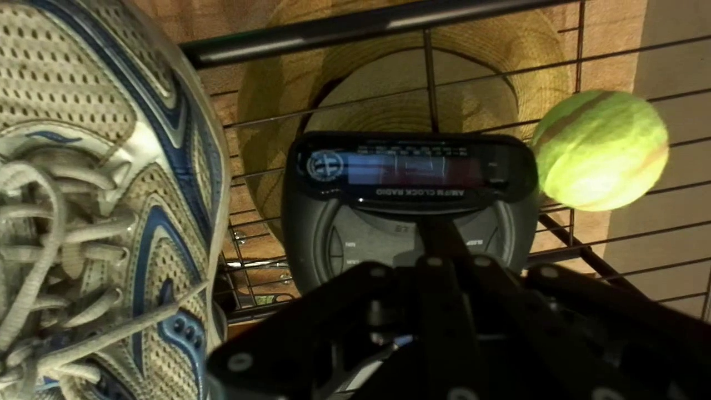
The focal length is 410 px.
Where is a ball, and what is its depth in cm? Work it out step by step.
Position in the image: (602, 149)
Edges: (589, 90), (613, 209)
Span in pixels = √((613 - 589)² + (209 - 90)²) = 121 px
Actual span ≈ 6.5 cm
Depth = focal length · actual span / span in pixels = 410 · 6.5 / 121 = 22.0 cm
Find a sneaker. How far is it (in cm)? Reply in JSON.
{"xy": [111, 194], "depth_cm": 17.5}
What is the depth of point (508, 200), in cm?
20.0
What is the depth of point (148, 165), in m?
0.180
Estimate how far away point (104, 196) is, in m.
0.174
